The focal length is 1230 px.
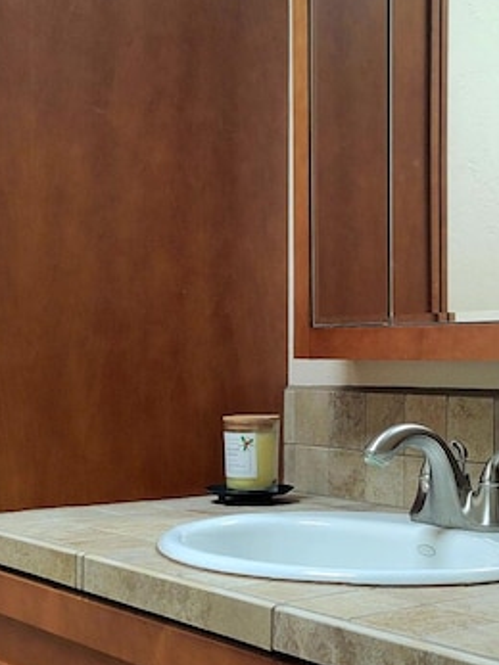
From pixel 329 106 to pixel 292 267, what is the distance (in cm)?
28

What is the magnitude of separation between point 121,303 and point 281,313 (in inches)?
11.2

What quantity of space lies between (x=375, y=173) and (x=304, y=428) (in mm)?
433

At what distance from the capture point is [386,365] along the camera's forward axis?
176 cm

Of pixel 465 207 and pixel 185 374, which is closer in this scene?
pixel 465 207

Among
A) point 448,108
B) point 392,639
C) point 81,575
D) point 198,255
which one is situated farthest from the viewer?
point 198,255

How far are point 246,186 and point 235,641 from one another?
37.4 inches

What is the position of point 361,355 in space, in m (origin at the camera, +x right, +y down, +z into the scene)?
(0.15, 0.03, 1.64)

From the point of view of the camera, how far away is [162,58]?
1.83 m

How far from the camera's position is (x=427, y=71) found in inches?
62.9

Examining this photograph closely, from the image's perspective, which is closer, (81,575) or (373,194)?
(81,575)

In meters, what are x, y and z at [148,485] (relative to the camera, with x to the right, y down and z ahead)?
(-0.15, 0.23, 1.80)

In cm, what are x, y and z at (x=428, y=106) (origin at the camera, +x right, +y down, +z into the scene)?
(23, -29, 160)

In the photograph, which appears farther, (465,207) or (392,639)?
(465,207)

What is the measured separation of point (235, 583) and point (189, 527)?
0.30 metres

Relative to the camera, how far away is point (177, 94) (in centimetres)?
184

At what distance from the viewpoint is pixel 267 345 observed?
1.93 meters

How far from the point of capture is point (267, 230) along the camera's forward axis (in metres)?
1.93

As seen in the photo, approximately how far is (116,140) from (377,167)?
1.26 feet

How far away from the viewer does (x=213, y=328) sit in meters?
1.87

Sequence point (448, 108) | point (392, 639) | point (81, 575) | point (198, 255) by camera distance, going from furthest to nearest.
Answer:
point (198, 255) > point (448, 108) > point (81, 575) > point (392, 639)

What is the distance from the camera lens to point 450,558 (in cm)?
138

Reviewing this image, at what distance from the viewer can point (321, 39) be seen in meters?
1.75
